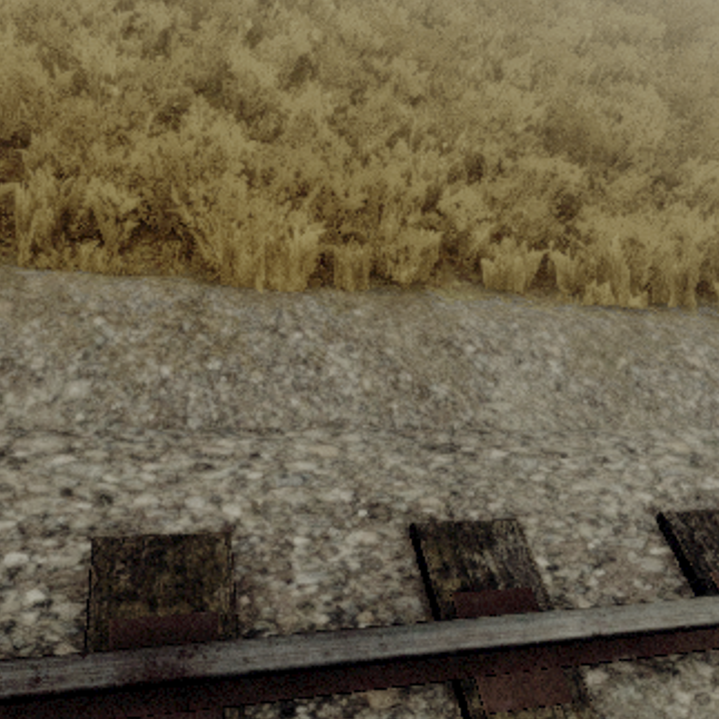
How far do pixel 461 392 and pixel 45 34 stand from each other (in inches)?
160

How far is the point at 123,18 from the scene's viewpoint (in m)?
5.90

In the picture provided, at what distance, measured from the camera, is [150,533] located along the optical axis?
2.74 metres

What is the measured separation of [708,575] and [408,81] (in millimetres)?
4634

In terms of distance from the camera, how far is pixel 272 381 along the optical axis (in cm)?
353

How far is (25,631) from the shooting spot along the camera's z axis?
2.42 m

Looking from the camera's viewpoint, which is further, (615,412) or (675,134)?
(675,134)

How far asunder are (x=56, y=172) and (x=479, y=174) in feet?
12.3

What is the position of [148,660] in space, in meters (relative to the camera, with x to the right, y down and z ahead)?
(-0.63, 0.86, 2.26)

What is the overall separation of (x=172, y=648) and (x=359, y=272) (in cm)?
275

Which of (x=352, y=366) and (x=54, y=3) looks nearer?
(x=352, y=366)

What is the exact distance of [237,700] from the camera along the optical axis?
2429 mm

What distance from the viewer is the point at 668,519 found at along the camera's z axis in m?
3.45

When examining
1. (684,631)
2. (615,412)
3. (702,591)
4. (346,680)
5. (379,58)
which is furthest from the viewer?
(379,58)

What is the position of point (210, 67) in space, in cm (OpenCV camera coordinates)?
(-133, -259, 591)

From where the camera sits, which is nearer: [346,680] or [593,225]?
[346,680]

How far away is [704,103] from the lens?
26.1 ft

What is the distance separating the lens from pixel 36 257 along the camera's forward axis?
13.5 feet

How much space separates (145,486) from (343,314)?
155 centimetres

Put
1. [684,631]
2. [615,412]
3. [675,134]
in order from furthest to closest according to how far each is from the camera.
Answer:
[675,134] → [615,412] → [684,631]

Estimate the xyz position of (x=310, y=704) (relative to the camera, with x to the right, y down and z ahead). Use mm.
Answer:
(-169, 1091, 2564)

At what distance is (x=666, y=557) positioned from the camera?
11.1ft

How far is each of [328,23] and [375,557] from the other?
5.90 meters
